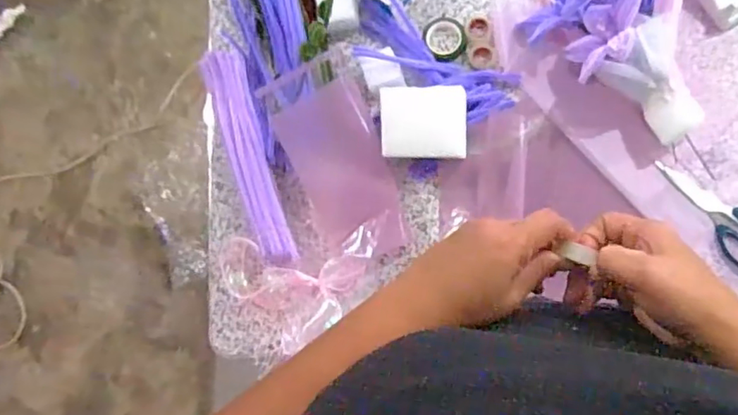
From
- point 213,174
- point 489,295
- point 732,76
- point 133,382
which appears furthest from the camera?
point 133,382

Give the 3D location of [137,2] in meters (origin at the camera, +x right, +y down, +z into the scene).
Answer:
(-0.686, -0.616, 1.830)

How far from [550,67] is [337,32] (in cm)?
29.8

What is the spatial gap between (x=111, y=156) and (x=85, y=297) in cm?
42.8

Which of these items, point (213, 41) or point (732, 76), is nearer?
point (732, 76)

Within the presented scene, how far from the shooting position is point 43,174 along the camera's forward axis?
1755 millimetres

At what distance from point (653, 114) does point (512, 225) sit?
1.245 ft

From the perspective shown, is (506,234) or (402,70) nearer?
(506,234)

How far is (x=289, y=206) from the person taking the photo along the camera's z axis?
30.56 inches

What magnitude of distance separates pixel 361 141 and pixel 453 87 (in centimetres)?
14.2

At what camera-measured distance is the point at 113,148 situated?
1.752 m

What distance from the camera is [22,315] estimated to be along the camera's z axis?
1.807m

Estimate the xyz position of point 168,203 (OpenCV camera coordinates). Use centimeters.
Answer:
(-55.3, -0.7, 165.9)

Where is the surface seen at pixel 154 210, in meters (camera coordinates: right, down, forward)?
(-0.586, 0.011, 1.646)

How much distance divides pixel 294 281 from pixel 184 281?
0.998 meters

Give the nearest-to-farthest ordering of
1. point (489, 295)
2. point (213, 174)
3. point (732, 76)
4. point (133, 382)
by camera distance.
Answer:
1. point (489, 295)
2. point (732, 76)
3. point (213, 174)
4. point (133, 382)

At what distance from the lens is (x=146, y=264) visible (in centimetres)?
166.2

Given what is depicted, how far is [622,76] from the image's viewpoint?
0.631 m

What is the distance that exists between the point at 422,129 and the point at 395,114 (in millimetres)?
38

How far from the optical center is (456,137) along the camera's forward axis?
70.5cm

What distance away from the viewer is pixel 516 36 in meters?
0.739

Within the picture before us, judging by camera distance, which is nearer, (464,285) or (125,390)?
(464,285)

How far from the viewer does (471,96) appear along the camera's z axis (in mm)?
729
